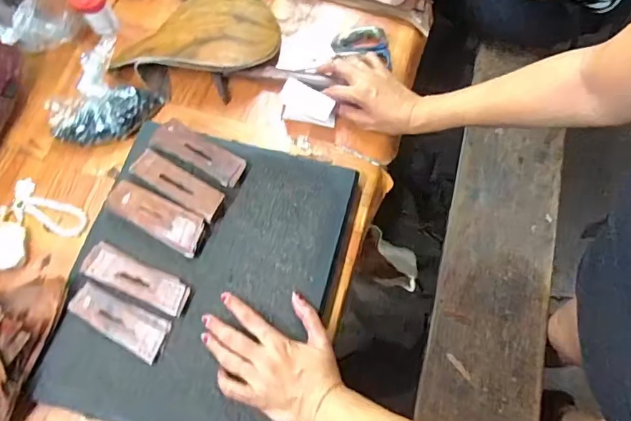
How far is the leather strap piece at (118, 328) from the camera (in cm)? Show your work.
Opposite edges: (77, 290), (162, 345)
Physical size: about 11.2 cm
Size in the image = sqrt((162 - 77)^2 + (345 - 290)^2) = 101 px
Focal length: about 480 px
Depth = focal length * physical size / size in the image = 480 * 11.2 / 101 = 53.2 cm
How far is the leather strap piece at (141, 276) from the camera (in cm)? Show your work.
Opposite edges: (86, 255), (186, 304)
Physical size: about 12.4 cm
Size in the image = sqrt((186 - 86)^2 + (304 - 255)^2) = 111 px
Depth = focal length * physical size / size in the image = 480 * 12.4 / 111 = 53.6 cm
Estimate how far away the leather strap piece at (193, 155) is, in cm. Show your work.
Opposite edges: (156, 129), (241, 176)
Physical size: about 12.0 cm
Size in the image = sqrt((241 - 156)^2 + (176 - 129)^2) = 97 px
Depth = focal length * physical size / size in the image = 480 * 12.0 / 97 = 59.4 cm
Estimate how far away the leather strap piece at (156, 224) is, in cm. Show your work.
Opposite edges: (110, 192), (200, 241)
Physical size: about 12.1 cm
Size in the image = sqrt((200 - 110)^2 + (241 - 192)^2) = 102 px
Depth = focal length * physical size / size in the image = 480 * 12.1 / 102 = 56.9 cm
